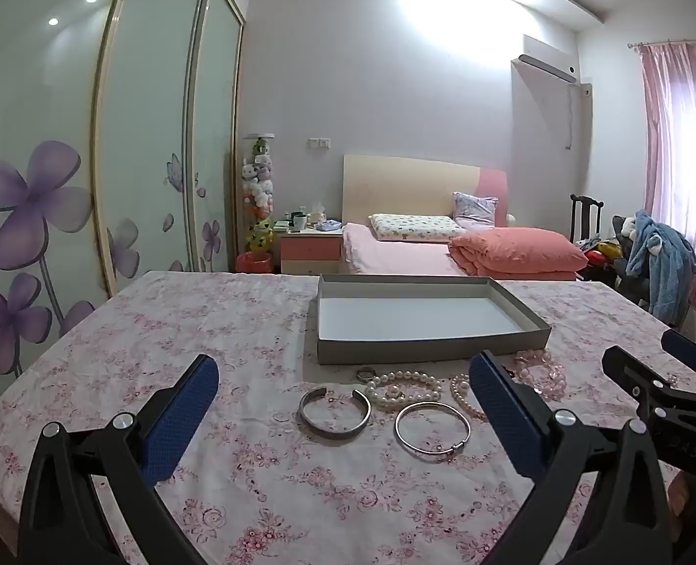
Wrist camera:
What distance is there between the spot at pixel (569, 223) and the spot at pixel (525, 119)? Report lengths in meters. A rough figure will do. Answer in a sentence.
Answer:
The straight-line distance between the spot at pixel (569, 223) and the spot at pixel (525, 119) is 1.23 metres.
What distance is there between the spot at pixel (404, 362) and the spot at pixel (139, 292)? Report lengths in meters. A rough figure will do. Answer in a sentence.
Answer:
The straight-line distance between the spot at pixel (404, 362) and the spot at pixel (139, 292) is 0.49 metres.
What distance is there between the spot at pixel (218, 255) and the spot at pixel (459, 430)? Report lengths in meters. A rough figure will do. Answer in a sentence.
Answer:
The straight-line distance between the spot at pixel (218, 255) and the spot at pixel (459, 430) is 2.07 metres.
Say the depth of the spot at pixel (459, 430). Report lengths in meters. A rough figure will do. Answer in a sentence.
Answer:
Along the camera's viewing axis, the spot at pixel (459, 430) is 0.25 metres out.
